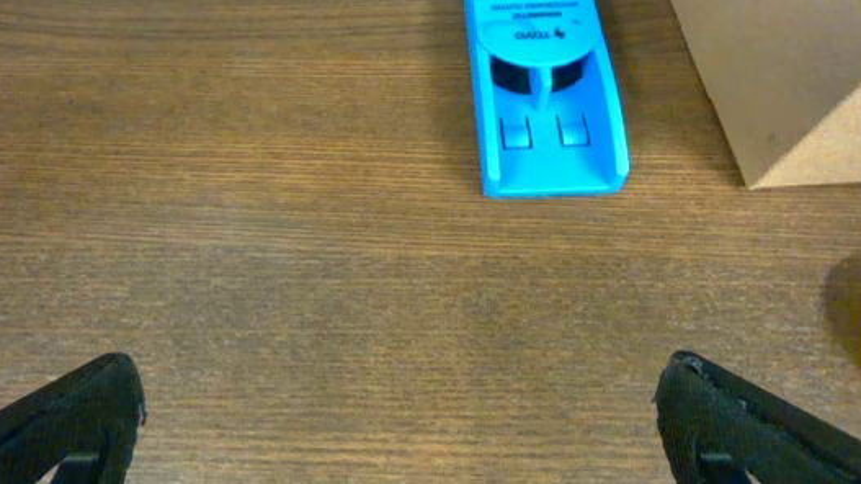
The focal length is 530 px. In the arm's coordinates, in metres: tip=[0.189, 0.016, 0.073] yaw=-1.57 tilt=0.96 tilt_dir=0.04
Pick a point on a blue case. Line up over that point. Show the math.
Blue case: at (553, 134)
Going straight down, the gripper lands at: (415, 423)
Offset right in the image ~ 0.053 m
Offset up in the image ~ 0.103 m
Image right, in the arm's axes = (cos(yaw), sin(yaw)) = (cos(-1.57), sin(-1.57)) = (0.001, -1.000)
Image up, in the arm's axes = (-sin(yaw), cos(yaw)) = (1.000, 0.001)
Move = offset right * image right + offset up * image up = 0.053 * (0.001, -1.000) + 0.103 * (1.000, 0.001) = (0.103, -0.053) m
Target = tip + move = (0.189, 0.016) + (0.103, -0.053) = (0.292, -0.037) m
Length of the move = sqrt(0.103**2 + (-0.053)**2) = 0.116 m
Lined up before the move (within 0.02 m)? 0.116 >= 0.02, so no
